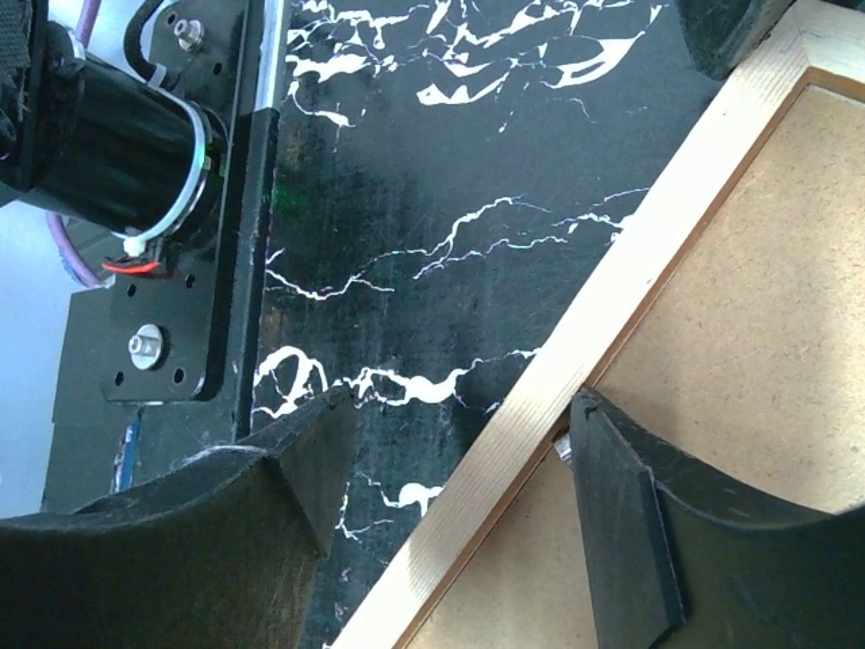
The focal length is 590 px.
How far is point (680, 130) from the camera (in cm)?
16.7
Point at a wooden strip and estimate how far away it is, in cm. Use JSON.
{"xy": [723, 142], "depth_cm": 14.4}
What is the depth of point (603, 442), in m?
0.104
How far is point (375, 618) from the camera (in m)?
0.171
